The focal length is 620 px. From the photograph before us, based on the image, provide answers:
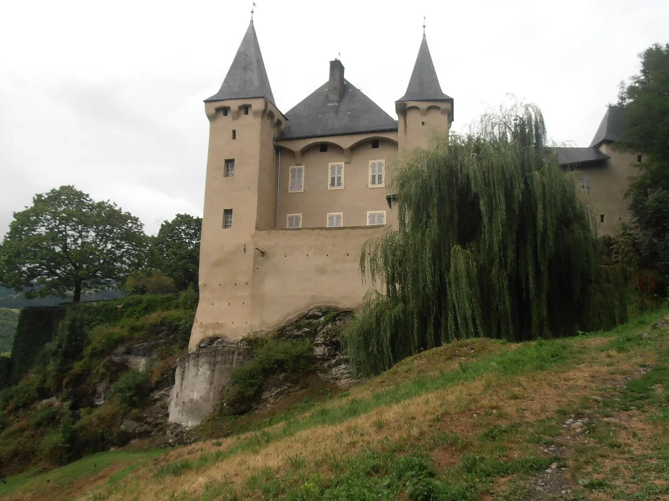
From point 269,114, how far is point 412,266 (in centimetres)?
1562

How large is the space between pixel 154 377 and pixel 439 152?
57.8 feet

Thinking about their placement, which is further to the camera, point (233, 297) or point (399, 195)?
point (233, 297)

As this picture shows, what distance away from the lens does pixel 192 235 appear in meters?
44.9

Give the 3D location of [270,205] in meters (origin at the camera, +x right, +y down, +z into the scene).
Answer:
(-3.22, -2.25, 31.23)

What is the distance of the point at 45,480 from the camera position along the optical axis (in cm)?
2557

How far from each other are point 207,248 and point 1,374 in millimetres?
15992

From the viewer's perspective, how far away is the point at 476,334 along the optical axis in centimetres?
1749

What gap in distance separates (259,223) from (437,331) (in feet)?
43.5

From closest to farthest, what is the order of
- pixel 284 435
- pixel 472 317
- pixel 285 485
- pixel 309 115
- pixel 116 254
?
1. pixel 285 485
2. pixel 284 435
3. pixel 472 317
4. pixel 309 115
5. pixel 116 254

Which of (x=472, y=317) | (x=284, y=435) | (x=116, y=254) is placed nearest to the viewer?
(x=284, y=435)

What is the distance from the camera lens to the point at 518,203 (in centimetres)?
1809

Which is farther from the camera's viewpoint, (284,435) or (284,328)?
(284,328)

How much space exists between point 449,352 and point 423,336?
2868mm

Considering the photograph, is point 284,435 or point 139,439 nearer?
point 284,435

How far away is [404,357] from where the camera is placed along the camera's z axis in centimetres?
1884

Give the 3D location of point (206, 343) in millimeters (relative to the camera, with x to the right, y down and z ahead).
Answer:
(-5722, 4158, 27959)

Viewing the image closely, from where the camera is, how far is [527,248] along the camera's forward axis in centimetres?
1775

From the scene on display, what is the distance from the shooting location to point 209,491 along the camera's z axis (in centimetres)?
971

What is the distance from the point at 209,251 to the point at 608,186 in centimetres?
2308

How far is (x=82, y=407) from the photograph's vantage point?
100 ft

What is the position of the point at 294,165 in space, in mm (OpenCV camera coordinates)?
(-2107, -4465, 32575)

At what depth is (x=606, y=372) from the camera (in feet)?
39.3
